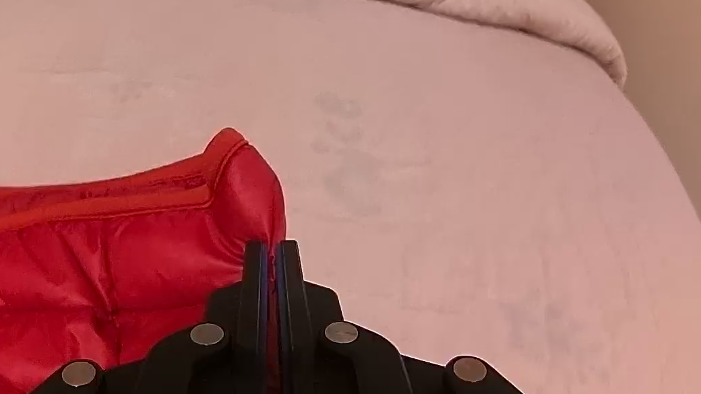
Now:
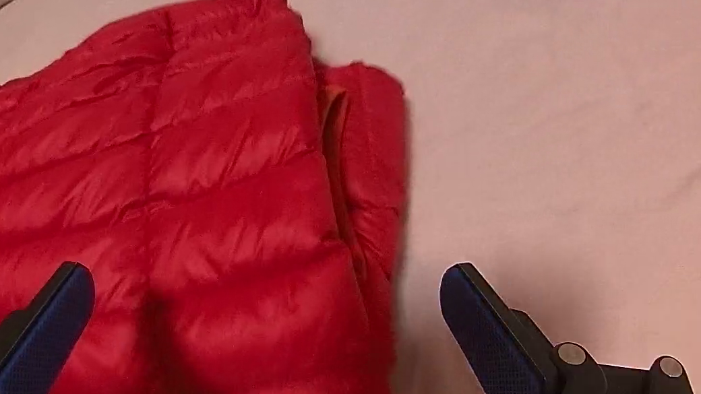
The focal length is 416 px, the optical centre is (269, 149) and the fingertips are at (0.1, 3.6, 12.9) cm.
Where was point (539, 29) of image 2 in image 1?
[536, 378]
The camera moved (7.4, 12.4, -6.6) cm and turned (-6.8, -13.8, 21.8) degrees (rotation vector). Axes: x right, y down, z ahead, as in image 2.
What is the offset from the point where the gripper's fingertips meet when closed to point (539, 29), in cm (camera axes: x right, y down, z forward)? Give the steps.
Same point in image 1: (536, 378)
Lens distortion: too large to triangulate
Depth ≈ 21.9 cm
Right of the camera ≈ 17.4 cm
Down from the camera ≈ -7.7 cm
From the fingertips = (right, down, depth) - fingertips = (17.4, -7.7, 21.9) - (0.1, 3.6, 12.9) = (17.3, -11.3, 9.0) cm
If I closed now, would that point be between the fingertips? no
